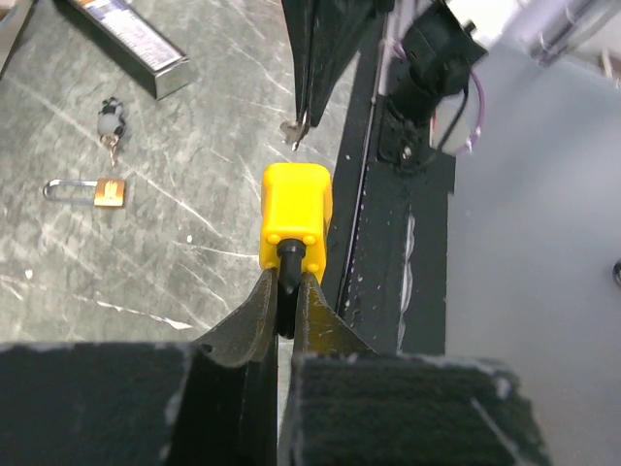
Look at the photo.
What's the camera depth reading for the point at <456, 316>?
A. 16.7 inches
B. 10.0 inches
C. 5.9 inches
A
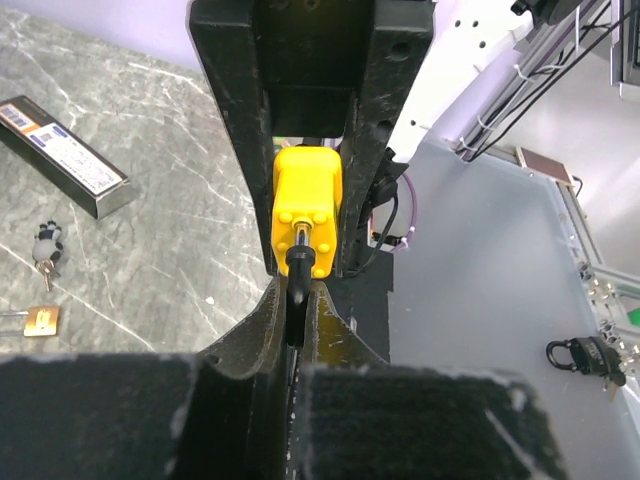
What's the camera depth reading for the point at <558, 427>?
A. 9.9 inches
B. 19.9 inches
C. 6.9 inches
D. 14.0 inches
B
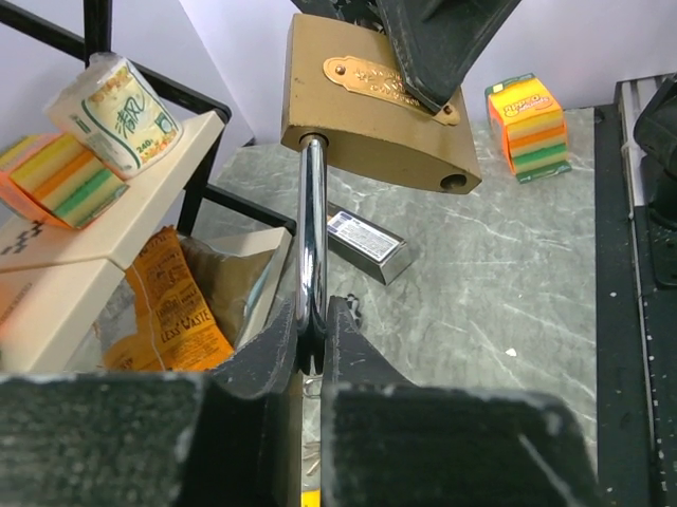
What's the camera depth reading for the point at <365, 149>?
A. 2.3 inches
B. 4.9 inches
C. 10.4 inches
B
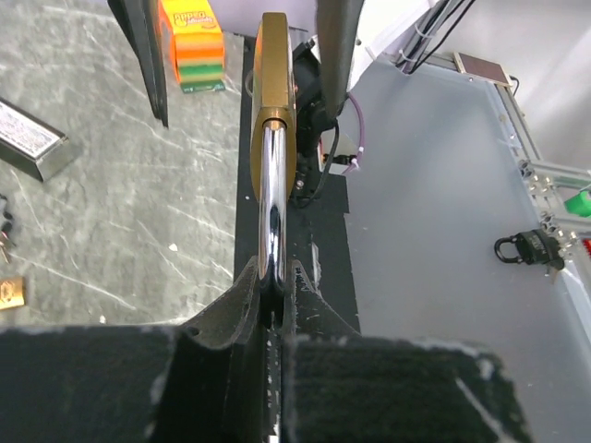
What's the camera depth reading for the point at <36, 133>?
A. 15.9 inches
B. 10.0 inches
A
